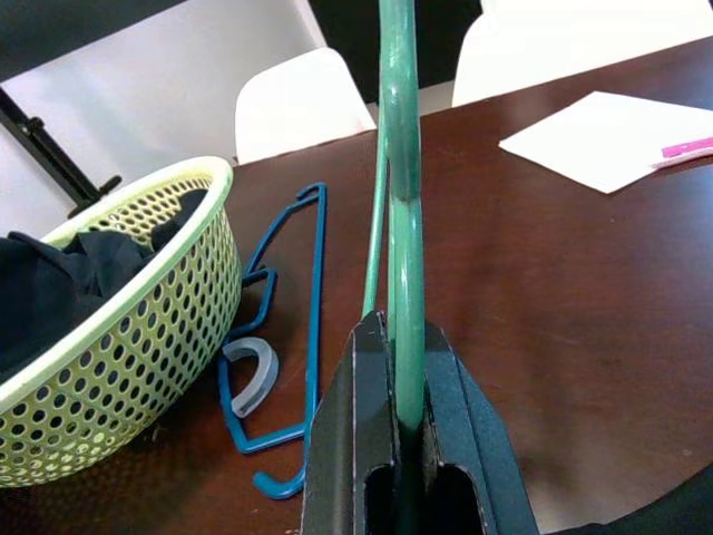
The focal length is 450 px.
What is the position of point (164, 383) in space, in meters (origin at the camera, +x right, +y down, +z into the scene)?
(-0.122, 0.077, 0.285)

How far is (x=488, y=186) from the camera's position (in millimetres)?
409

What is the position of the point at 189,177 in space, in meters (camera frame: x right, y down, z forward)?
(-0.146, -0.074, 0.395)

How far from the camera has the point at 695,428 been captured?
191 mm

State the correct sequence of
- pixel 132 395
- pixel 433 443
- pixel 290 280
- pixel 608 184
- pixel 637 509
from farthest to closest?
1. pixel 290 280
2. pixel 608 184
3. pixel 132 395
4. pixel 637 509
5. pixel 433 443

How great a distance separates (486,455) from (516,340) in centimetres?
21.0

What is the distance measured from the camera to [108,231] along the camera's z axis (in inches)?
15.64

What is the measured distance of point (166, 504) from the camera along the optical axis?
0.864 feet

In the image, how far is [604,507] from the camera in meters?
0.181

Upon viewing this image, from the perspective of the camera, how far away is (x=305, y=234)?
460 mm

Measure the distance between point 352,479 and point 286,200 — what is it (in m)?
0.518

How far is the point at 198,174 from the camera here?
15.00 inches

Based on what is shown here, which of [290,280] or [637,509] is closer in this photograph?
[637,509]

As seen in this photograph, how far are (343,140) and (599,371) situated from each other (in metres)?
0.530

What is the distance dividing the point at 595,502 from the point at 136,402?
247 mm

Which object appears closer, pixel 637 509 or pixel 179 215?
pixel 637 509

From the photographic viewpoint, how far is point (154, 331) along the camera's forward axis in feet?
0.865

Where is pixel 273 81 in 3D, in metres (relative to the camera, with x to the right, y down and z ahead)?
(-0.140, -0.304, 0.758)

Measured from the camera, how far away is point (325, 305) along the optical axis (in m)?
0.346

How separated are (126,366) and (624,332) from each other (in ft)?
0.915

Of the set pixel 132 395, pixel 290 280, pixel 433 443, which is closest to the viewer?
pixel 433 443

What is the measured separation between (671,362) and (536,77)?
1.558 ft

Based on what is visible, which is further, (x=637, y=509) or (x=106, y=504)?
(x=106, y=504)
